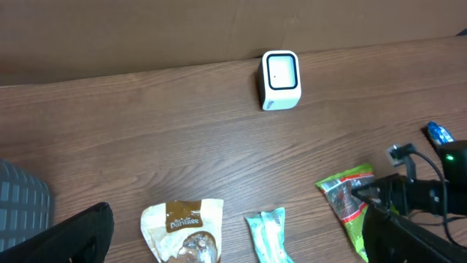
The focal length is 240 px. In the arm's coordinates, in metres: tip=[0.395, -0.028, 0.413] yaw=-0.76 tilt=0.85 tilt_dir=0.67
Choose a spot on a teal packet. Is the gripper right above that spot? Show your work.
Teal packet: at (266, 223)
Where the gripper would land: (200, 225)
Error right in the image ≈ 0.135 m
Error up in the image ≈ 0.004 m
Image right, in the arm's axes = (cos(yaw), sin(yaw)) = (cos(-0.76), sin(-0.76)) = (0.725, -0.689)
Image up, in the arm's axes = (-sin(yaw), cos(yaw)) = (0.689, 0.725)
Move = error right * image right + error up * image up = 0.135 * (0.725, -0.689) + 0.004 * (0.689, 0.725) = (0.101, -0.090) m
Target = tip + move = (0.395, -0.028) + (0.101, -0.090) = (0.496, -0.118) m
Distance to move = sqrt(0.101^2 + (-0.090)^2) = 0.135 m
Lined up (within 0.02 m)? 0.135 >= 0.02, so no
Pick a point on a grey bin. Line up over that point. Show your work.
Grey bin: at (26, 197)
Where the gripper would land: (200, 225)
Error right in the image ≈ -0.269 m
Error up in the image ≈ 0.034 m
Image right, in the arm's axes = (cos(yaw), sin(yaw)) = (cos(-0.76), sin(-0.76)) = (0.725, -0.689)
Image up, in the arm's axes = (-sin(yaw), cos(yaw)) = (0.689, 0.725)
Move = error right * image right + error up * image up = -0.269 * (0.725, -0.689) + 0.034 * (0.689, 0.725) = (-0.172, 0.210) m
Target = tip + move = (0.395, -0.028) + (-0.172, 0.210) = (0.223, 0.182) m
Distance to move = sqrt((-0.172)^2 + 0.210^2) = 0.271 m
Lined up already (within 0.02 m)? 0.271 >= 0.02, so no
